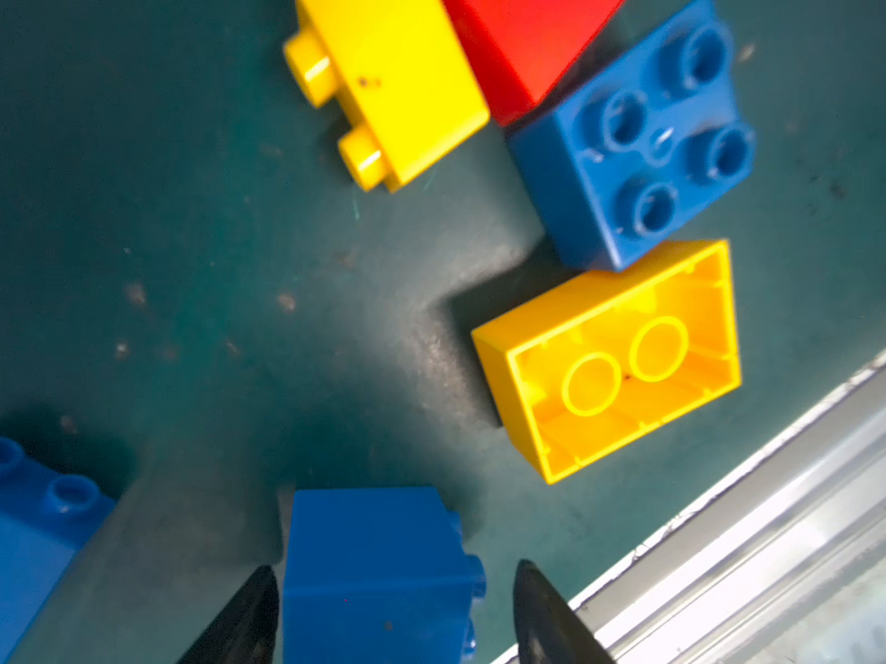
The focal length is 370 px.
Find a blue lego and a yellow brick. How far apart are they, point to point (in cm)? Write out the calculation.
Blue lego: at (642, 148), depth: about 7.2 cm
Yellow brick: at (616, 351), depth: about 8.6 cm
Gap in the image plane: about 3.7 cm
Depth gap = 8.6 - 7.2 = 1.4 cm
Distance = sqrt(gap in the image plane^2 + depth gap^2) = sqrt(3.7^2 + 1.4^2) = 4.0 cm
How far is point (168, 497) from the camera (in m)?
0.095
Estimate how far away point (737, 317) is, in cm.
10.6
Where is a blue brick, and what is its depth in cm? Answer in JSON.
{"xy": [384, 584], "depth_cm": 7.4}
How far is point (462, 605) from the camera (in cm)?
7.8
